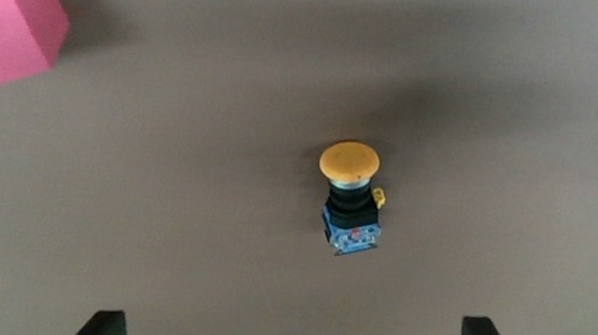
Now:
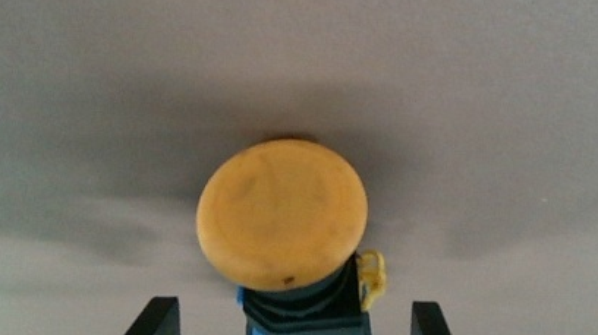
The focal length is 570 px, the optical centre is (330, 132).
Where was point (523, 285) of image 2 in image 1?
[438, 218]
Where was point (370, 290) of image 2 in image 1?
[378, 200]
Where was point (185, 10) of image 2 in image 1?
[319, 95]
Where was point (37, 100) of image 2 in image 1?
[263, 130]
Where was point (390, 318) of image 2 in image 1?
[381, 244]
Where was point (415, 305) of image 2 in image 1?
on the gripper
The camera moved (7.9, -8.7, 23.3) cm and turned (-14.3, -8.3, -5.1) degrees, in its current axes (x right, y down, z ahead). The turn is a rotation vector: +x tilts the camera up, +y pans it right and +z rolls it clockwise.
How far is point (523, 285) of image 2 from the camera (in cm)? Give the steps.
In image 1: (438, 218)
Lens distortion: small
Without the rotation = (438, 218) rotated by (14.3, 8.3, 5.1) degrees = (524, 89)
Parallax in y = 89 − 285 = -196 px
Pixels from centre = 89 − 132 = -43 px
Depth = (focal length × move down − pixels from centre × move ahead) / parallax = (570 × (-8.7) − (-43) × 23.3) / (-196) = (-4959 − (-1001.9)) / (-196) = -3957.1 / (-196) = 20.2 cm
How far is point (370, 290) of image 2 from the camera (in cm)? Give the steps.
In image 1: (378, 200)
Lens distortion: small
Without the rotation = (378, 200) rotated by (14.3, 8.3, 5.1) degrees = (463, 65)
Parallax in y = 65 − 290 = -225 px
Pixels from centre = 65 − 132 = -67 px
Depth = (focal length × move down − pixels from centre × move ahead) / parallax = (570 × (-8.7) − (-67) × 23.3) / (-225) = (-4959 − (-1561.1)) / (-225) = -3397.9 / (-225) = 15.1 cm
